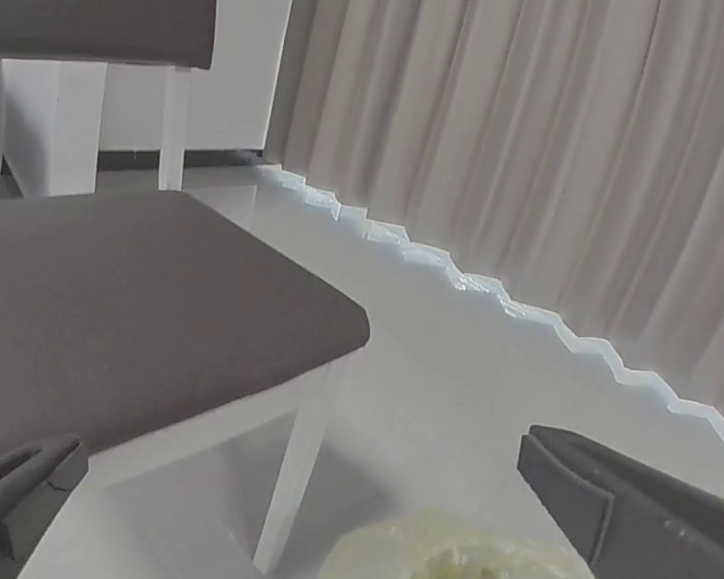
1. How far from the spot at pixel [661, 39] is the spot at pixel [340, 436]? In mm, please. A rough figure will do. Spell it out.
One thousand three hundred fifty-three millimetres.
2. Which is closest to the camera between the spot at pixel [661, 39] and the spot at pixel [340, 436]?
The spot at pixel [340, 436].
3. So how far away from us is the spot at pixel [468, 372] in this picture? In mm, please. A rough figure will do. Spell it out.
One thousand two hundred seven millimetres.
